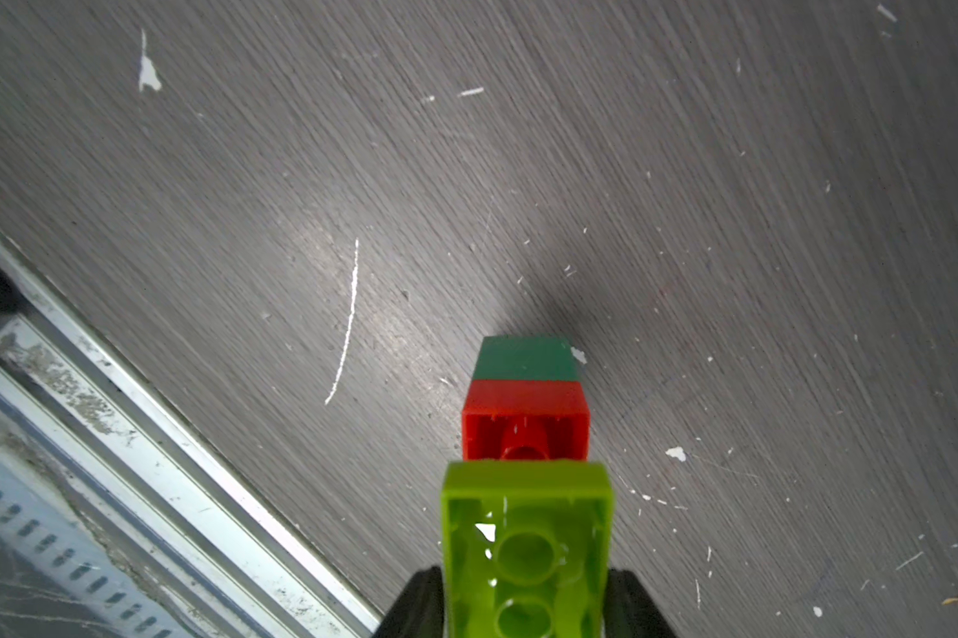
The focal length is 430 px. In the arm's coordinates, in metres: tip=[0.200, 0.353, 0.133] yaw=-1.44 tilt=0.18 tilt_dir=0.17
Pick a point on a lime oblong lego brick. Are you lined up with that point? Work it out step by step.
Lime oblong lego brick: at (525, 555)
Spot straight below the gripper: (535, 591)
Error right in the image ≈ -0.002 m
Error up in the image ≈ 0.018 m
Image right, in the arm's axes = (cos(yaw), sin(yaw)) = (cos(-1.44), sin(-1.44)) = (0.130, -0.991)
Image up, in the arm's axes = (-sin(yaw), cos(yaw)) = (0.991, 0.130)
Move = error right × image right + error up × image up = -0.002 × (0.130, -0.991) + 0.018 × (0.991, 0.130) = (0.018, 0.004) m
New position = tip + move = (0.200, 0.353) + (0.018, 0.004) = (0.218, 0.357) m
Distance to move = √(0.018² + 0.004²) = 0.018 m
Lined up (within 0.02 m)? 0.018 < 0.02, so yes
